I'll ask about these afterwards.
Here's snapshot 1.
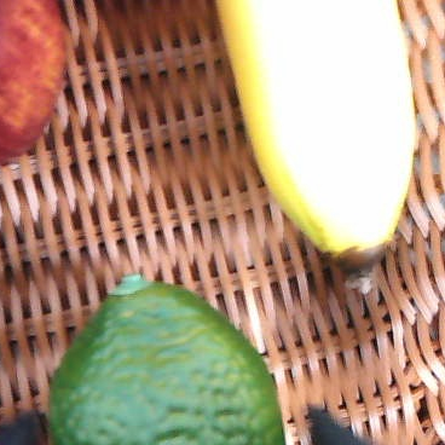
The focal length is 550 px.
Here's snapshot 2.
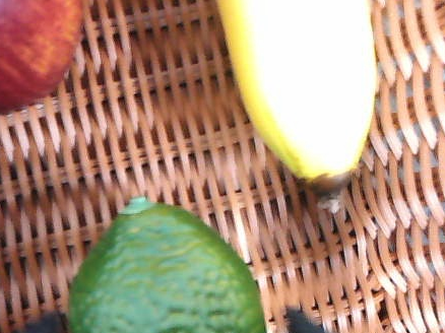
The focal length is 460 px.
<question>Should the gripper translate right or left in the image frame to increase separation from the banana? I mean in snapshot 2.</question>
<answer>left</answer>
